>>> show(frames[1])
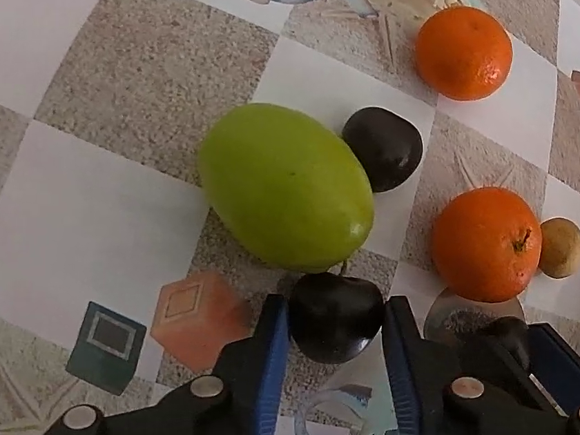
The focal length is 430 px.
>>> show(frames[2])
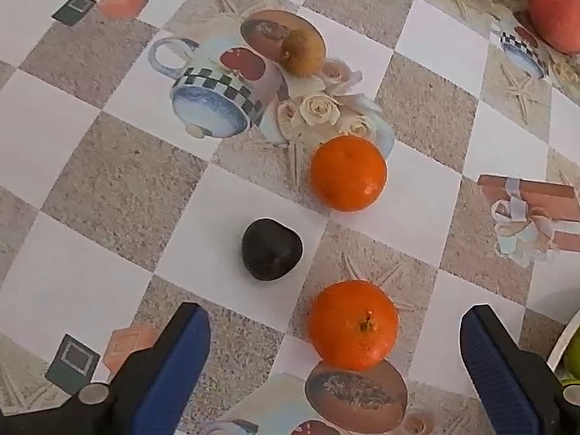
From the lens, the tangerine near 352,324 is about 16.7 centimetres away.
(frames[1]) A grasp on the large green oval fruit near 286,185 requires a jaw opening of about 3.8 centimetres.
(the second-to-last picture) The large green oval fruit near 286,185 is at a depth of 10.1 centimetres.
